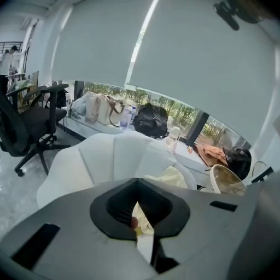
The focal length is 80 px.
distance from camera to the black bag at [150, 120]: 29 inches
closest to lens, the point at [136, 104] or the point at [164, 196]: the point at [164, 196]
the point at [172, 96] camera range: 26 inches
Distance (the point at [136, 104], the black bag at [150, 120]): 19 inches
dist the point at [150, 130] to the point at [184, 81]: 21 inches
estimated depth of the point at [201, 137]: 38 inches
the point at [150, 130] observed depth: 29 inches
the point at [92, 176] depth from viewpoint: 17 inches
